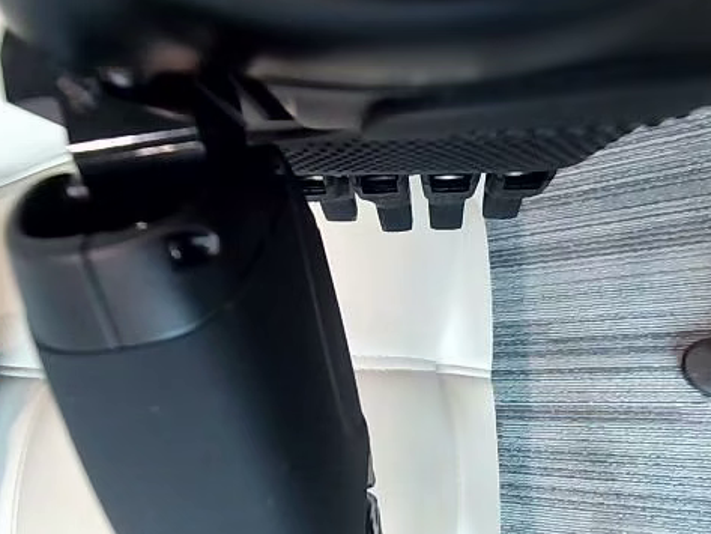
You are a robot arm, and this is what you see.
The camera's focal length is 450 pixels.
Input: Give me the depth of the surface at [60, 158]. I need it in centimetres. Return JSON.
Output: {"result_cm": 44.0}
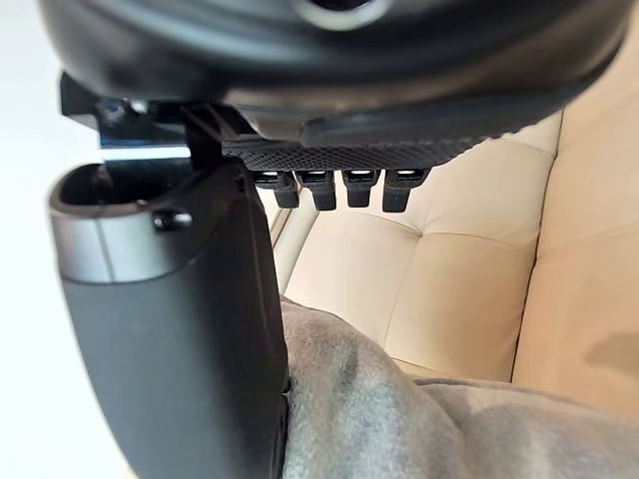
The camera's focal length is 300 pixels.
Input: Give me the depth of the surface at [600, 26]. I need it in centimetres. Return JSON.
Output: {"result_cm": 4.6}
